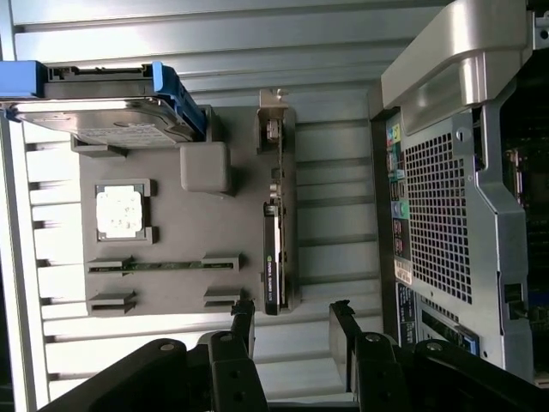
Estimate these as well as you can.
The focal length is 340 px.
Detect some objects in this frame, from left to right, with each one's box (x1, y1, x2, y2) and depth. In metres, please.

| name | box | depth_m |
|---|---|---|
| hard drive | [10, 97, 193, 148] | 0.232 |
| gray plastic block | [70, 136, 128, 158] | 0.298 |
| gray plastic block | [85, 258, 132, 277] | 0.316 |
| gray plastic block | [89, 292, 136, 316] | 0.318 |
| CPU processor | [95, 180, 153, 243] | 0.324 |
| gray plastic block | [180, 142, 231, 193] | 0.202 |
| gray plastic block | [199, 105, 226, 142] | 0.318 |
| gray plastic block | [202, 253, 241, 272] | 0.319 |
| gray plastic block | [203, 288, 244, 307] | 0.323 |

